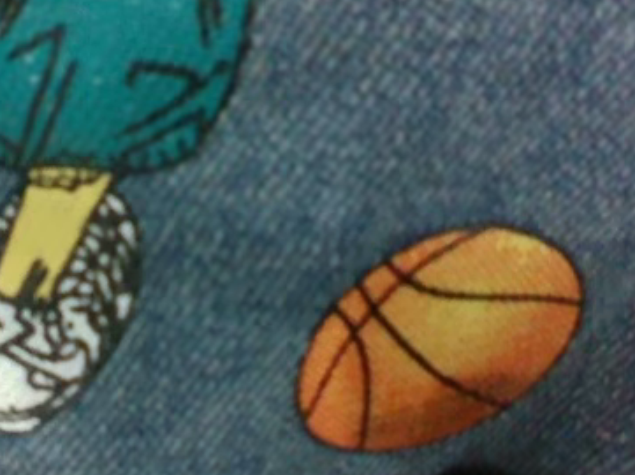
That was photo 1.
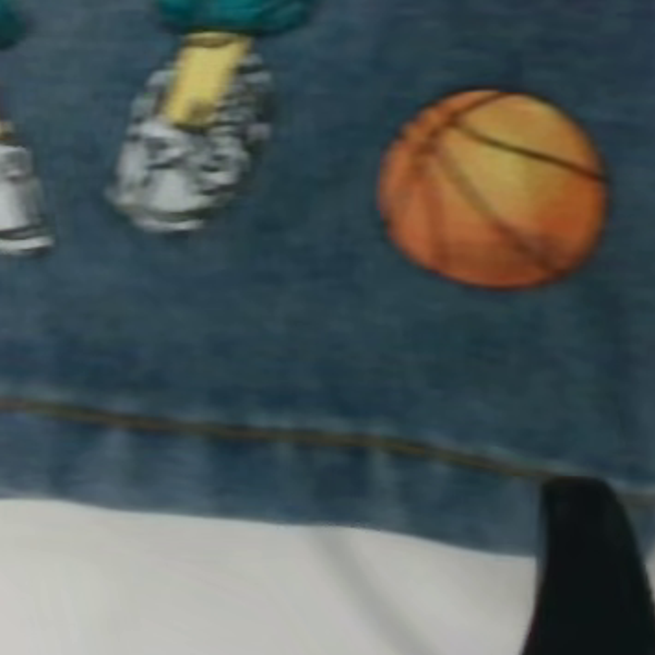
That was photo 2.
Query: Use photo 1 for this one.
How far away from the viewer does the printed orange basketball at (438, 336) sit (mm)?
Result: 102 millimeters
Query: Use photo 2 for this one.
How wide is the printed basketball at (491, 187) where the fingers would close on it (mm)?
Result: 32 millimeters
